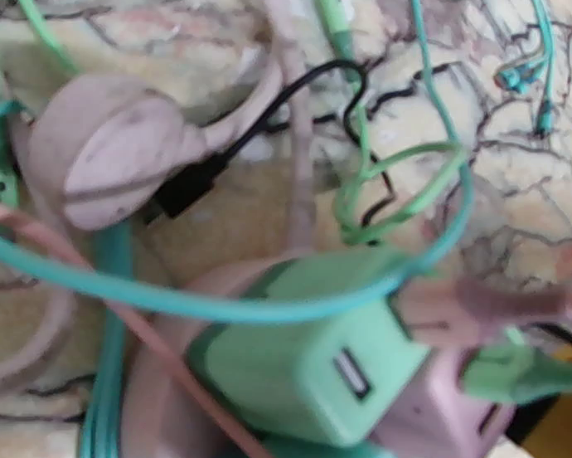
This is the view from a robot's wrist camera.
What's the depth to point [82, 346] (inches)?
5.7 inches.

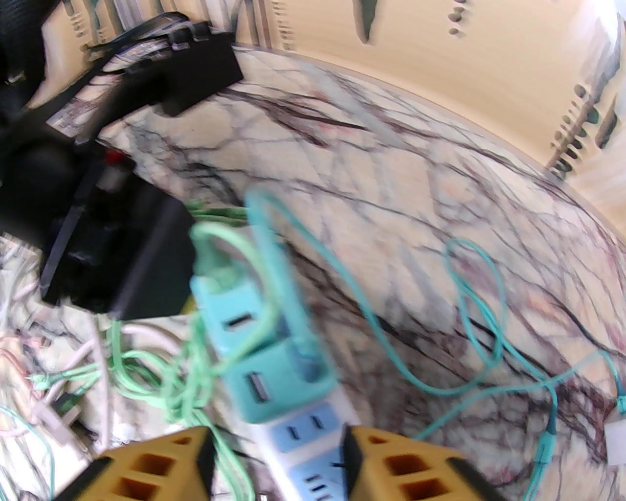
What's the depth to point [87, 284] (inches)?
4.6 inches.

